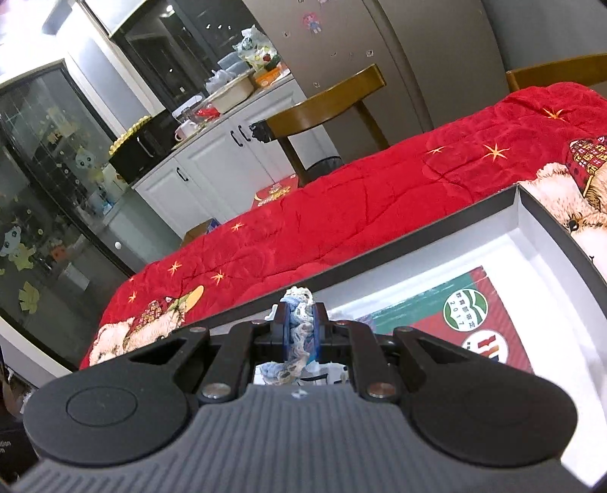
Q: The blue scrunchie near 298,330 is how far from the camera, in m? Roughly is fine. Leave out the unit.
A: 0.12
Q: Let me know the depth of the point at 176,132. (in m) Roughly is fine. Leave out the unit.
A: 1.61
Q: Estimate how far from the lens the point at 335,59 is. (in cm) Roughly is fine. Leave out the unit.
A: 92
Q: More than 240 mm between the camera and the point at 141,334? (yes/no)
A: Yes
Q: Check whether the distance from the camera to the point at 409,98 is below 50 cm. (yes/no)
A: No
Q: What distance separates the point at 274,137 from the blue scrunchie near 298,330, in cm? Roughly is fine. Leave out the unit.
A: 84
